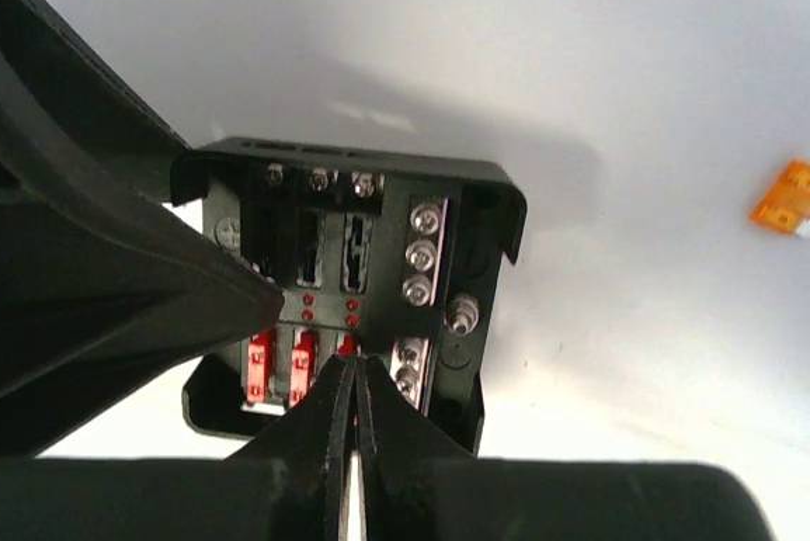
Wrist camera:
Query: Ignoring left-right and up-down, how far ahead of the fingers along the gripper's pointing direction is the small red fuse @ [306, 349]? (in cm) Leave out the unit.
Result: 1.0
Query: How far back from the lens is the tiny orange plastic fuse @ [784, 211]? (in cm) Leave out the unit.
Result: 15.5
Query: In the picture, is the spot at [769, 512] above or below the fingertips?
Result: below
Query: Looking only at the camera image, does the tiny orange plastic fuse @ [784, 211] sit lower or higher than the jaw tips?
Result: higher
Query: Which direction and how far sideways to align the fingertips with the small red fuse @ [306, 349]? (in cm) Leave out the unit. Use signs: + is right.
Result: -1.1
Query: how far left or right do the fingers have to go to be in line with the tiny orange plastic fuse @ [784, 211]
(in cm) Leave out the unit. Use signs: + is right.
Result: 12.5
